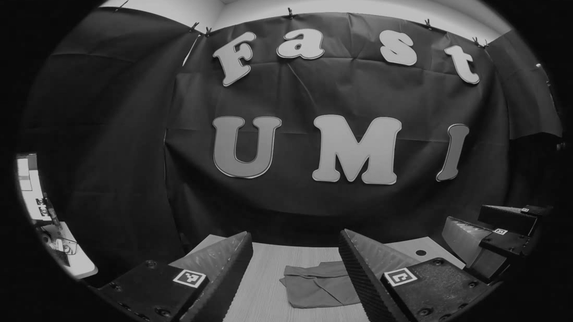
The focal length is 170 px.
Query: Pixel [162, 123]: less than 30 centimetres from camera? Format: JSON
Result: {"result": false}
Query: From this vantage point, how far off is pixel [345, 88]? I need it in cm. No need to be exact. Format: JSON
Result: {"result_cm": 53}
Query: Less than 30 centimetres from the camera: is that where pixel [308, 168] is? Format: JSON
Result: {"result": false}
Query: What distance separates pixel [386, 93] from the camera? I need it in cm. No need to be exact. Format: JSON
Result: {"result_cm": 50}
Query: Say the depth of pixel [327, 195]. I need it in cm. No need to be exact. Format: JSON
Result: {"result_cm": 58}
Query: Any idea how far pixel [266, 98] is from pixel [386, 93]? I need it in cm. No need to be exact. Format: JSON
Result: {"result_cm": 46}
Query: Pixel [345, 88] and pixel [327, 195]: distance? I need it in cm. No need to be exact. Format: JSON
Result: {"result_cm": 46}
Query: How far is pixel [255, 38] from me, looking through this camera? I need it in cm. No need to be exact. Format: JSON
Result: {"result_cm": 56}
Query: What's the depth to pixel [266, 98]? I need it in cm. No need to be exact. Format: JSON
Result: {"result_cm": 60}
